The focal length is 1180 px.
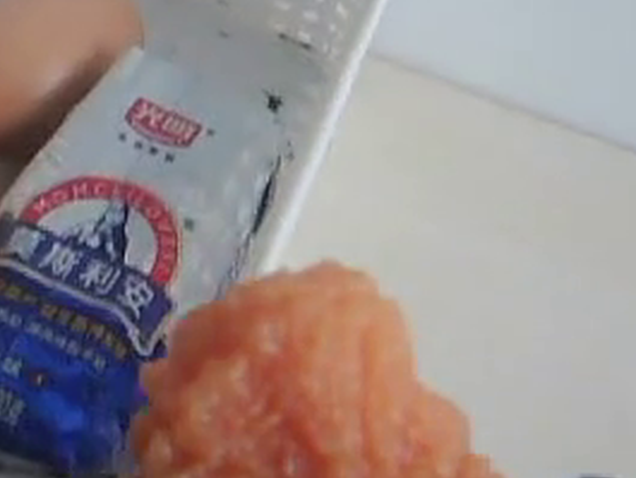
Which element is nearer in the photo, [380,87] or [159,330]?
[159,330]

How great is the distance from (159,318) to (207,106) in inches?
2.20

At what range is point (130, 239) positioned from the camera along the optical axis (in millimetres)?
250

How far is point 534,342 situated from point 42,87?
0.457 ft

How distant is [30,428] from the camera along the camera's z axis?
0.226m

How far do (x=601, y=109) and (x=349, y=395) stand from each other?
0.826 feet

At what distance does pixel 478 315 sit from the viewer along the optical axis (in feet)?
1.012

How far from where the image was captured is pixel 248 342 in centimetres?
11.2

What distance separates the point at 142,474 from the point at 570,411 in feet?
0.670

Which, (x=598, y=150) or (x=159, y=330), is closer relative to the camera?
(x=159, y=330)

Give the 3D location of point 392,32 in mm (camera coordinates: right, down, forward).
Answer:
(22, -61, 348)

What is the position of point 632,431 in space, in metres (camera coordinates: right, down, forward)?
(0.079, 0.048, 0.296)

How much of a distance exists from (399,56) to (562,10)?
0.054 metres

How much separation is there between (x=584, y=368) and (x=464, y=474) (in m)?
0.203

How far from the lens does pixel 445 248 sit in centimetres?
31.8

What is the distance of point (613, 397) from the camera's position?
301mm

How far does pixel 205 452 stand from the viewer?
107 mm

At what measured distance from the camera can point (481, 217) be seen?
0.327 metres

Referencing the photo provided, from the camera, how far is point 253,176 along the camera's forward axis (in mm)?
268

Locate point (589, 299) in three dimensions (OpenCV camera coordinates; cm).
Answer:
(7.3, 1.6, 31.7)
